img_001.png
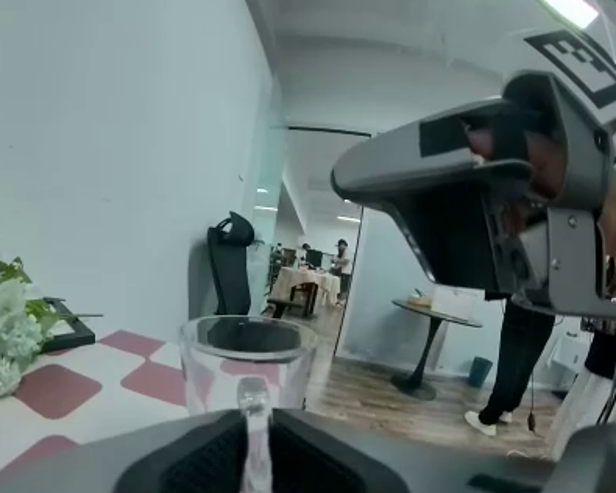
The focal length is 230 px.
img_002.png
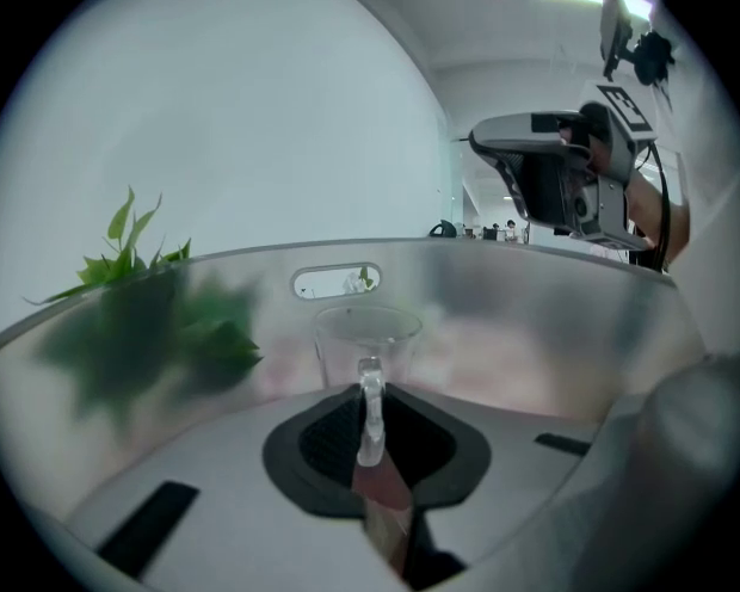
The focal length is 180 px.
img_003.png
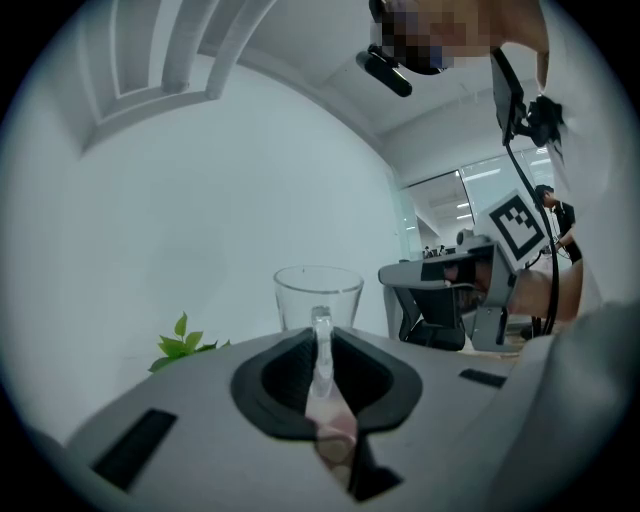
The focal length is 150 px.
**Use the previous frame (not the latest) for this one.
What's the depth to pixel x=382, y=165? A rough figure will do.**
72cm

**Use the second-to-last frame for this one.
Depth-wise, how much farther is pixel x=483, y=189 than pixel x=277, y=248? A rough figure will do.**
229cm

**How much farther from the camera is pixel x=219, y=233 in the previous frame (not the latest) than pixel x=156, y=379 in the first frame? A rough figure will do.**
12cm

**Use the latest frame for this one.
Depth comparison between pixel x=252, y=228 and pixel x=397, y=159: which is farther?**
pixel x=397, y=159

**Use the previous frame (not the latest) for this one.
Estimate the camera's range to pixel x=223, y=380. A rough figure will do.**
15cm

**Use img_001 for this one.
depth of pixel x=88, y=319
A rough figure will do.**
26cm

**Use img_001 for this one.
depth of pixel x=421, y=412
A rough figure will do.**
141cm

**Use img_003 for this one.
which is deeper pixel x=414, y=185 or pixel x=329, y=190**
pixel x=414, y=185

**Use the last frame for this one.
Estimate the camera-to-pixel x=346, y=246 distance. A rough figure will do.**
94cm

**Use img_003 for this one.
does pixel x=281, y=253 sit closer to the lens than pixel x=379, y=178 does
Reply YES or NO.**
YES

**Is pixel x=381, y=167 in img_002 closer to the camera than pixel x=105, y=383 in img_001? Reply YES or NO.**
NO

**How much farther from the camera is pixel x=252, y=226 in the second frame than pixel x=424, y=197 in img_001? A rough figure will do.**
22cm

